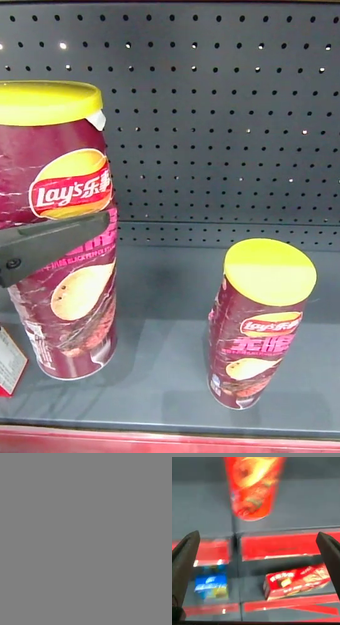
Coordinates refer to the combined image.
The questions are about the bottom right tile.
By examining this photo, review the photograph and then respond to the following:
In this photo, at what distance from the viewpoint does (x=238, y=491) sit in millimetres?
206

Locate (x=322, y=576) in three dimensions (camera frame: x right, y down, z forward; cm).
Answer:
(22.3, 11.9, 52.2)

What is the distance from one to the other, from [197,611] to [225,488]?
1.529ft

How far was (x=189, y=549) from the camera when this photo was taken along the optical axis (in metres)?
0.095

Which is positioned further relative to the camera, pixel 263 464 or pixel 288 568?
pixel 288 568

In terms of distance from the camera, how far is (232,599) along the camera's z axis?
57.2 cm

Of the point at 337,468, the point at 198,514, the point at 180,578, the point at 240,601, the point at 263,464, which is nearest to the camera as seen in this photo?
the point at 180,578

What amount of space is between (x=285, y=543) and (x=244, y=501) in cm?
9.1

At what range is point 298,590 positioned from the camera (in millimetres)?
554

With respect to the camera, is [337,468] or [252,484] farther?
[337,468]

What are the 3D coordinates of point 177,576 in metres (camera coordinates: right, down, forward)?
(-0.042, 0.019, 0.079)

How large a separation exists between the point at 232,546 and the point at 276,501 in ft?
0.386

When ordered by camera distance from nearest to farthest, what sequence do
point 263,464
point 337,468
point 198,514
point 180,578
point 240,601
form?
1. point 180,578
2. point 263,464
3. point 198,514
4. point 337,468
5. point 240,601

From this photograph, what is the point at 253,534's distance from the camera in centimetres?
23.3

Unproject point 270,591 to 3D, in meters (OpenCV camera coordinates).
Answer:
(0.047, 0.165, 0.499)

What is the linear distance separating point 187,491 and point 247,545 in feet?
0.531

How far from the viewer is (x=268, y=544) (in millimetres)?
240

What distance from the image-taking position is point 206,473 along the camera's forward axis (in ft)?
1.048

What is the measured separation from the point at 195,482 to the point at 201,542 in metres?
0.150

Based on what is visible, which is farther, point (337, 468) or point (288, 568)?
point (288, 568)

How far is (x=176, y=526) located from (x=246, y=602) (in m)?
0.432

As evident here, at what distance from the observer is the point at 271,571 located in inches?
25.23

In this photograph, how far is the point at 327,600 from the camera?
610mm
